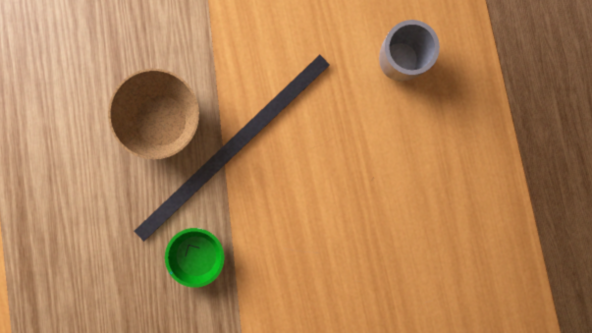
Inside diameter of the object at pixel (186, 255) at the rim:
1.9 in
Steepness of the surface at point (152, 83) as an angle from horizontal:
65°
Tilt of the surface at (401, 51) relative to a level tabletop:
0°
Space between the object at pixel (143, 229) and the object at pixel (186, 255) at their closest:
0.8 in
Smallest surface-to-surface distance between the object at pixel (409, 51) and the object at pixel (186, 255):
8.7 in
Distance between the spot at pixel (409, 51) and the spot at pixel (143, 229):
12.2 in
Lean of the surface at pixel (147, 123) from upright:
90°
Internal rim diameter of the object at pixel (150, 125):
3.1 in
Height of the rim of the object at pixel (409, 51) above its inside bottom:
1.5 in
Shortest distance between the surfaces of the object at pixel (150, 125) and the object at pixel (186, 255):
2.7 in
